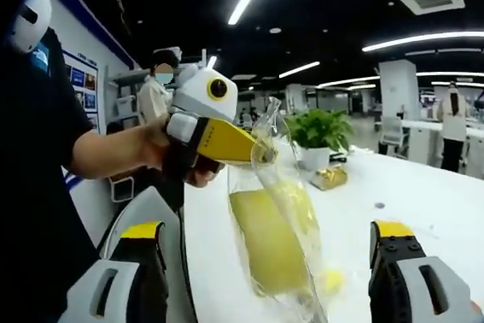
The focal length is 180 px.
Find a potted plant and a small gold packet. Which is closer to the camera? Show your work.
Potted plant: pixel (319, 131), depth ≈ 81.3 cm
Small gold packet: pixel (327, 179), depth ≈ 68.2 cm
Compare the depths: 68.2 < 81.3
Closer: small gold packet
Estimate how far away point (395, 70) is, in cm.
384.3
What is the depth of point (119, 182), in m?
1.380
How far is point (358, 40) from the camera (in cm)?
332.7
